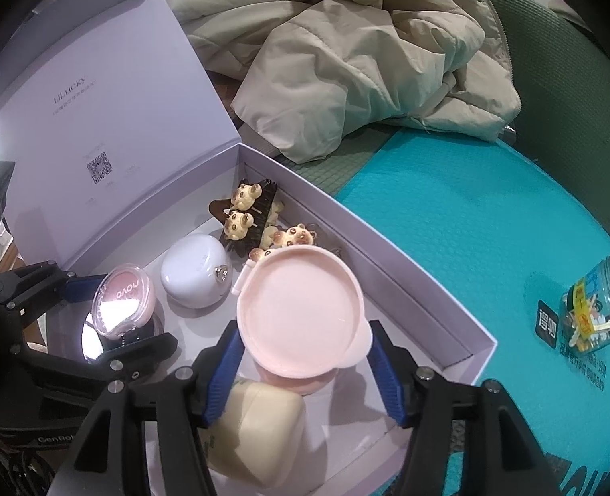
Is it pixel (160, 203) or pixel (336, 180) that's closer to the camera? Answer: pixel (160, 203)
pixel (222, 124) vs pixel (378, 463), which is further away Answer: pixel (222, 124)
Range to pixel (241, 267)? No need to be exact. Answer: 17 cm
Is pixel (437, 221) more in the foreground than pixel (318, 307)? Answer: no
